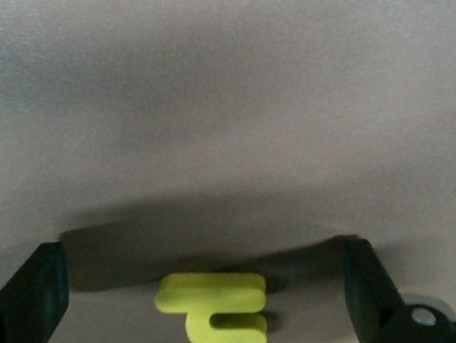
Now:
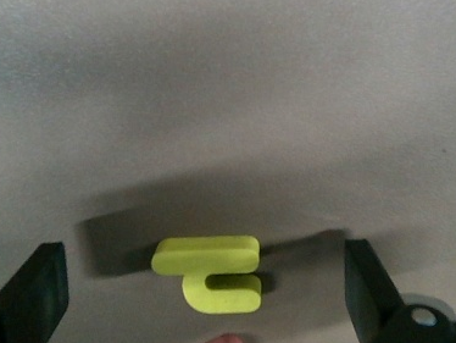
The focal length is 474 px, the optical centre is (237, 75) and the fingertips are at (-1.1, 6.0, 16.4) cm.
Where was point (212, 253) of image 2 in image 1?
[217, 292]
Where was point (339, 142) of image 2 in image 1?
[343, 159]
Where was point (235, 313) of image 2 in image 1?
out of view
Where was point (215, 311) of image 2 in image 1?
out of view
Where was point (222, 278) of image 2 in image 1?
[227, 317]
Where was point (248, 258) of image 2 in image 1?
[254, 297]
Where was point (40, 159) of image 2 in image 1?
[33, 173]
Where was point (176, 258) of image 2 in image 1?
[180, 294]
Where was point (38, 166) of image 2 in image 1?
[30, 180]
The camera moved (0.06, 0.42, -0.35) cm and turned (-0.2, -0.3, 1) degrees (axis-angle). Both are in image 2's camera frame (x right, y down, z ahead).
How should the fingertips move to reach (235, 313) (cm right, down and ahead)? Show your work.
In image 1: out of view, so can't triangulate
Estimated depth ~ 15.9 cm
Right of the camera = (x - centre x) * depth / focal length = (235 - 237) * 15.9 / 474 = -0.1 cm
Down from the camera = (y - centre y) * depth / focal length = (313 - 75) * 15.9 / 474 = 8.0 cm
From the fingertips = (right, down, depth) - fingertips = (-0.1, 8.0, 15.9) - (-1.1, 6.0, 16.4) = (1.0, 2.0, -0.5) cm
If I closed now, would that point be between the fingertips? no
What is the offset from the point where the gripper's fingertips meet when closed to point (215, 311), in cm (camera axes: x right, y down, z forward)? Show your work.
In image 1: out of view, so can't triangulate
Estimated depth ~ 15.1 cm
Right of the camera = (x - centre x) * depth / focal length = (215 - 237) * 15.1 / 474 = -0.7 cm
Down from the camera = (y - centre y) * depth / focal length = (311 - 75) * 15.1 / 474 = 7.5 cm
From the fingertips = (right, down, depth) - fingertips = (-0.7, 7.5, 15.1) - (-1.1, 6.0, 16.4) = (0.4, 1.5, -1.3) cm
If I closed now, would that point be between the fingertips? maybe
